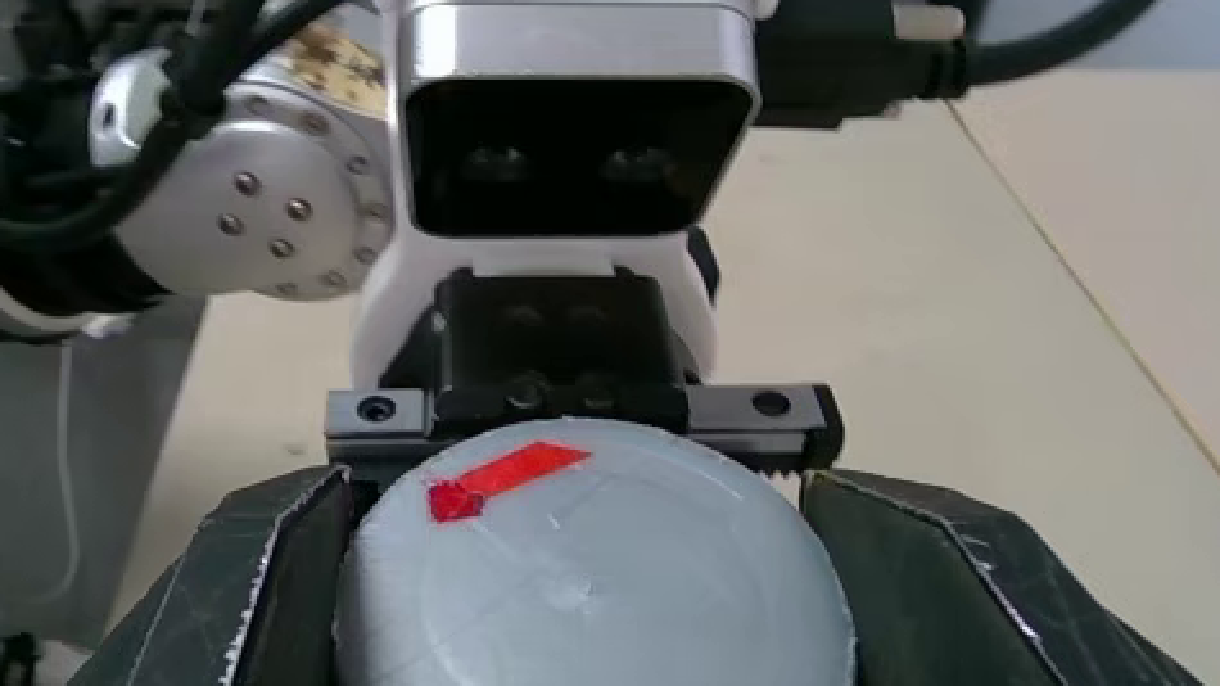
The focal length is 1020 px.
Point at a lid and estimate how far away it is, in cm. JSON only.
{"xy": [597, 641], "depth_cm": 8.5}
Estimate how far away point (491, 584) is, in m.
0.089
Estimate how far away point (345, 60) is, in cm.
22.4
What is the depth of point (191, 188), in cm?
23.4
